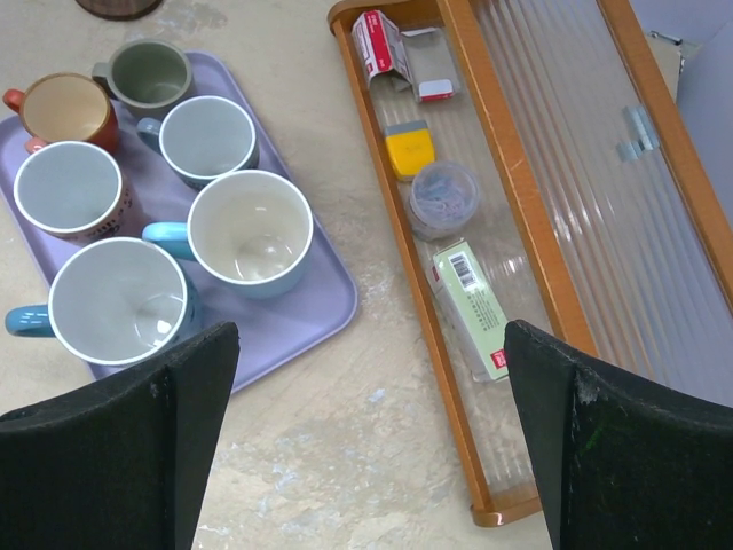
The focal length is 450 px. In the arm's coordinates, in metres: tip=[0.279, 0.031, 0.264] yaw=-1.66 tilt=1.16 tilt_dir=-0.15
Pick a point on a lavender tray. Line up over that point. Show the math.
Lavender tray: at (281, 327)
Going straight down, the gripper lands at: (334, 375)
Error right in the image: about -0.047 m
Error up in the image: about 0.041 m
Image right, in the arm's axes = (cos(yaw), sin(yaw)) = (cos(-1.66), sin(-1.66)) = (-0.089, -0.996)
Image up, in the arm's axes = (-sin(yaw), cos(yaw)) = (0.996, -0.089)
Move = error right * image right + error up * image up = -0.047 * (-0.089, -0.996) + 0.041 * (0.996, -0.089) = (0.045, 0.043) m
Target = tip + move = (0.279, 0.031) + (0.045, 0.043) = (0.324, 0.074) m
Length of the move = sqrt(0.045^2 + 0.043^2) = 0.062 m
Lined up before moving (within 0.02 m)? 0.062 >= 0.02, so no
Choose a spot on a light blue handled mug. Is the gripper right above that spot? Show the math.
Light blue handled mug: at (123, 300)
Going straight down, the gripper lands at: (334, 375)
Error right in the image: about -0.161 m
Error up in the image: about 0.051 m
Image right, in the arm's axes = (cos(yaw), sin(yaw)) = (cos(-1.66), sin(-1.66)) = (-0.089, -0.996)
Image up, in the arm's axes = (-sin(yaw), cos(yaw)) = (0.996, -0.089)
Move = error right * image right + error up * image up = -0.161 * (-0.089, -0.996) + 0.051 * (0.996, -0.089) = (0.065, 0.156) m
Target = tip + move = (0.279, 0.031) + (0.065, 0.156) = (0.344, 0.187) m
Length of the move = sqrt(0.065^2 + 0.156^2) = 0.169 m
Lined up (within 0.02 m)? 0.169 >= 0.02, so no
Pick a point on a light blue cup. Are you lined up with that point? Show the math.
Light blue cup: at (247, 232)
Going straight down, the gripper lands at: (334, 375)
Error right in the image: about -0.076 m
Error up in the image: about 0.116 m
Image right, in the arm's axes = (cos(yaw), sin(yaw)) = (cos(-1.66), sin(-1.66)) = (-0.089, -0.996)
Image up, in the arm's axes = (-sin(yaw), cos(yaw)) = (0.996, -0.089)
Move = error right * image right + error up * image up = -0.076 * (-0.089, -0.996) + 0.116 * (0.996, -0.089) = (0.122, 0.065) m
Target = tip + move = (0.279, 0.031) + (0.122, 0.065) = (0.401, 0.096) m
Length of the move = sqrt(0.122^2 + 0.065^2) = 0.138 m
Lined up (within 0.02 m)? 0.138 >= 0.02, so no
